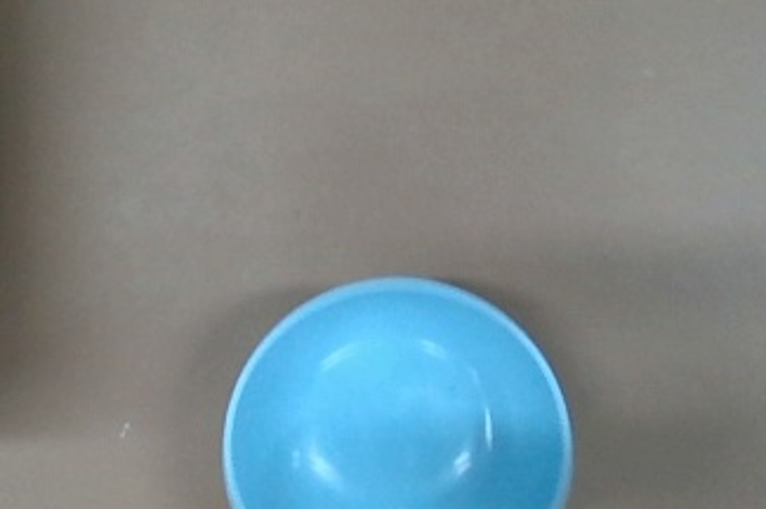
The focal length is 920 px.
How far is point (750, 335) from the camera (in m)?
0.400
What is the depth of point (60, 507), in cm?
42.0
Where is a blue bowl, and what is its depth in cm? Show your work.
Pixel: (399, 439)
Edge pixels: (225, 451), (571, 451)
Size in pixels = 571 - 225 = 346 px
True size ~ 14.1 cm
Depth = focal length * true size / size in pixels = 920 * 14.1 / 346 = 37.5 cm
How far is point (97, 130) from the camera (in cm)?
40.0
